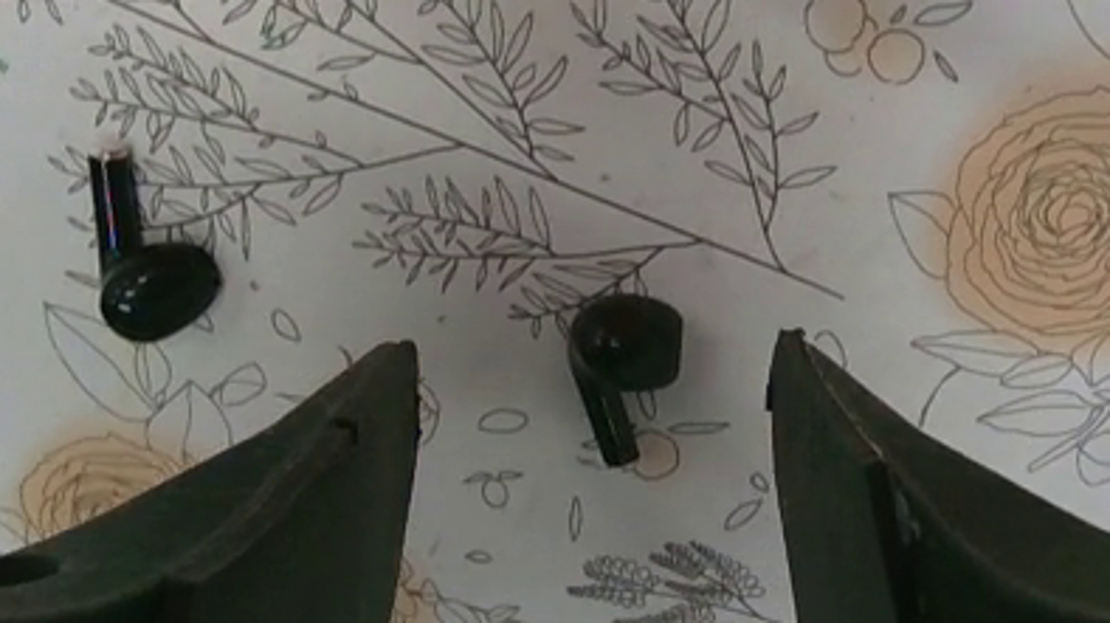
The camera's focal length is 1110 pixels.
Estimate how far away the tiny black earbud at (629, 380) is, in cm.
18.1
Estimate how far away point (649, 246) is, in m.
0.17
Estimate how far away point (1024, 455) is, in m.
0.18
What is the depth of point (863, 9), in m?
0.16
